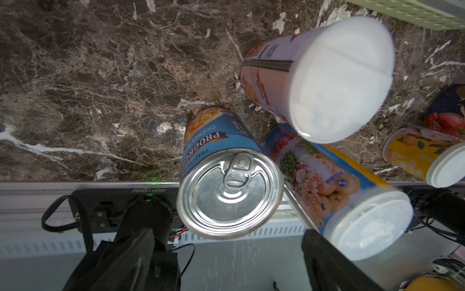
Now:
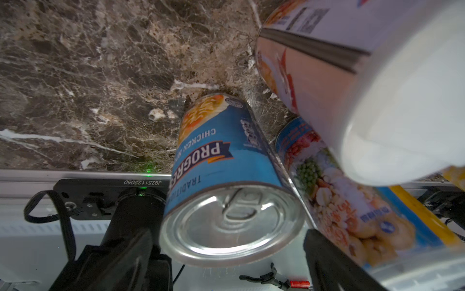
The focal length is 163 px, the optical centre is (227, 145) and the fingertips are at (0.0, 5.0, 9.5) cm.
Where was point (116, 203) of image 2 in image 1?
[124, 211]
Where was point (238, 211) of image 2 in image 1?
[235, 178]
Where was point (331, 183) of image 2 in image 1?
[304, 164]
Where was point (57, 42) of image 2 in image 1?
[96, 73]
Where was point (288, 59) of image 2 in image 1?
[260, 74]
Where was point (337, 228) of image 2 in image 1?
[312, 195]
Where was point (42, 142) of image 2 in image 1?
[66, 155]
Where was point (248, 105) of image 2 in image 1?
[238, 116]
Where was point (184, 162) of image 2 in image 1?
[193, 147]
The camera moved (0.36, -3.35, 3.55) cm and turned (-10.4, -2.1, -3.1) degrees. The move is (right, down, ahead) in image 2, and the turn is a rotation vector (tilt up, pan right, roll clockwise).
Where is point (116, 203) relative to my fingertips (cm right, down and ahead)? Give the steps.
In image 1: (124, 211)
Lens distortion: small
Without the rotation = (124, 211) rotated by (10.4, 2.1, 3.1) degrees = (135, 173)
Disparity in y = 173 - 203 = -30 px
Pixels from centre = 173 - 145 = 28 px
Depth = (focal length * move down - pixels from centre * move ahead) / disparity = (163 * (-3.35) - 28 * 3.55) / (-30) = (-546.05 - 99.4) / (-30) = -645.45 / (-30) = 21.5 cm
Right of the camera ≈ -14.6 cm
Down from the camera ≈ 7.2 cm
Offset = (right, down, depth) - fingertips = (-14.6, 7.2, 21.5) - (0.0, 5.0, 9.5) = (-14.6, 2.2, 12.0) cm
Between the fingers? no
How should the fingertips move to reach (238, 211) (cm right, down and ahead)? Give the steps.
In image 1: (235, 178)
Lens distortion: small
Without the rotation = (235, 178) rotated by (10.4, 2.1, 3.1) degrees = (240, 149)
Disparity in y = 149 - 211 = -62 px
Pixels from centre = 149 - 145 = 4 px
Depth = (focal length * move down - pixels from centre * move ahead) / disparity = (163 * (-3.35) - 4 * 3.55) / (-62) = (-546.05 - 14.2) / (-62) = -560.25 / (-62) = 9.0 cm
Right of the camera ≈ 0.6 cm
Down from the camera ≈ 3.4 cm
Offset = (right, down, depth) - fingertips = (0.6, 3.4, 9.0) - (0.0, 5.0, 9.5) = (0.6, -1.6, -0.5) cm
Between the fingers? maybe
